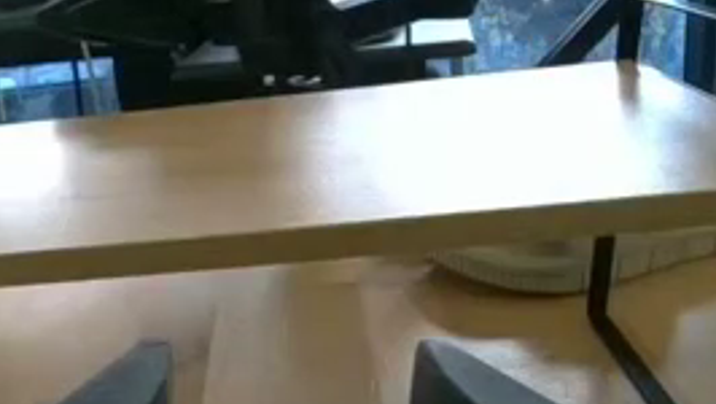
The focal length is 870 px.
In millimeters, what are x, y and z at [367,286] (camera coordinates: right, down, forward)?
(4, 55, 576)

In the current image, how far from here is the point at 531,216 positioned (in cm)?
27.0

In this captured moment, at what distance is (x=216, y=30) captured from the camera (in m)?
0.59

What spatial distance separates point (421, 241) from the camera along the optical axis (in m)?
0.27

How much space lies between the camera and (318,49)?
2.315 feet

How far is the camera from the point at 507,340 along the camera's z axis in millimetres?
498

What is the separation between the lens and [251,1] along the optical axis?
573 mm

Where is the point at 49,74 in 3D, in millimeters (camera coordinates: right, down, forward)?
(-433, -180, 1176)

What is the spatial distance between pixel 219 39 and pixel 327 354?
0.761ft

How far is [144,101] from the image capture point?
1.05m

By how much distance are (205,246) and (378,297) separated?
30.2 cm

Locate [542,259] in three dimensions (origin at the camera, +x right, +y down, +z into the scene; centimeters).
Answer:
(11.1, 3.6, 56.4)

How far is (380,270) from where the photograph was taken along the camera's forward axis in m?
0.60

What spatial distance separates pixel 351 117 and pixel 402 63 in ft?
2.00

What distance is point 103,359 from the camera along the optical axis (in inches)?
19.67
